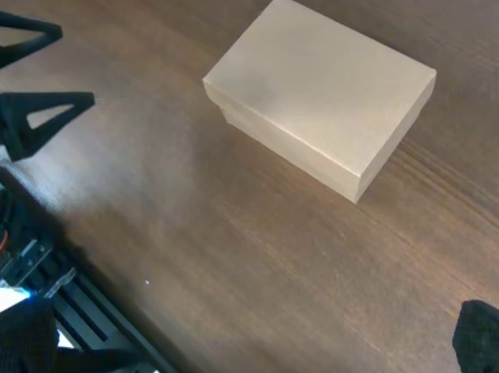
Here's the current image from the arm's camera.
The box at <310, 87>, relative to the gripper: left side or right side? Right
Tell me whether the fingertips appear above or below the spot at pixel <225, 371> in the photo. Above
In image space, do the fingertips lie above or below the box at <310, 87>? Below
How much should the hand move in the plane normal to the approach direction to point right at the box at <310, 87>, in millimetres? 51 mm right; 34 mm down
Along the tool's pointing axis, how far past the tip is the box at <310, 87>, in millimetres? Approx. 346 mm
